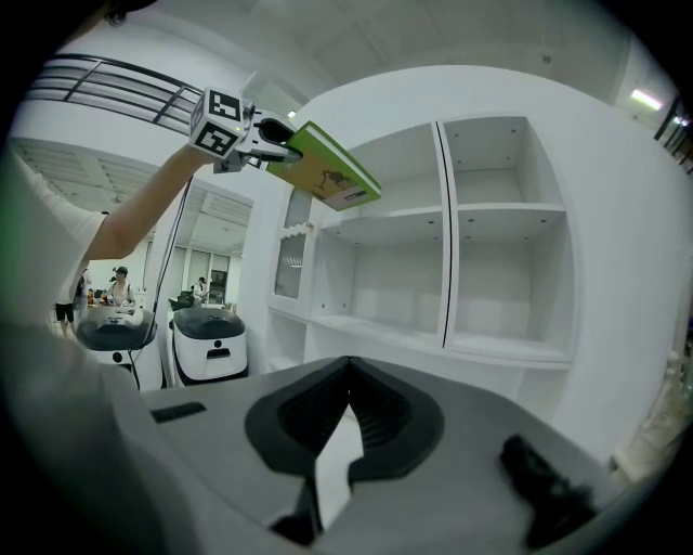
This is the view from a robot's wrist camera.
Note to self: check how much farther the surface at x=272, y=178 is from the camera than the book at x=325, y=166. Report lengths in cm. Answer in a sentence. The depth of the surface at x=272, y=178 exceeds that of the book at x=325, y=166 by 129.4 centimeters.
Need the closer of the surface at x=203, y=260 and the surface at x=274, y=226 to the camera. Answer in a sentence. Checking the surface at x=203, y=260 against the surface at x=274, y=226, the one with less depth is the surface at x=274, y=226.
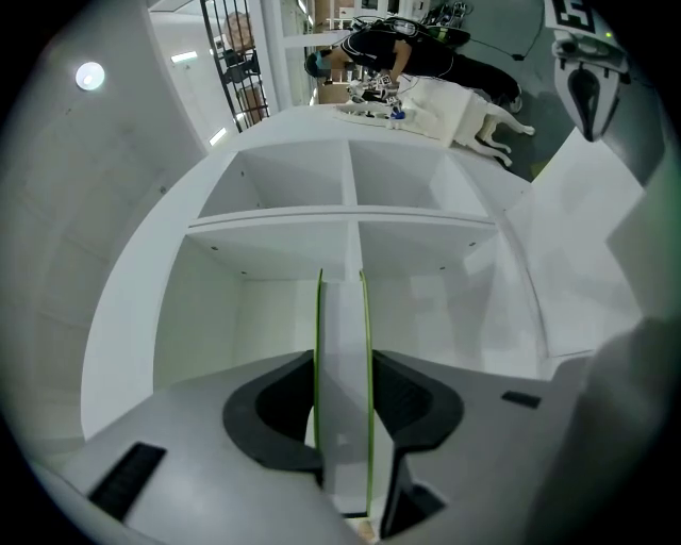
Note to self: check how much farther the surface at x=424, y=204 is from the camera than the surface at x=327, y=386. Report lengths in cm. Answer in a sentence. The depth of the surface at x=424, y=204 exceeds that of the surface at x=327, y=386 by 44.7 centimeters.
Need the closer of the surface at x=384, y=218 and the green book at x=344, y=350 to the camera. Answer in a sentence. Checking the surface at x=384, y=218 against the green book at x=344, y=350, the one with less depth is the green book at x=344, y=350.
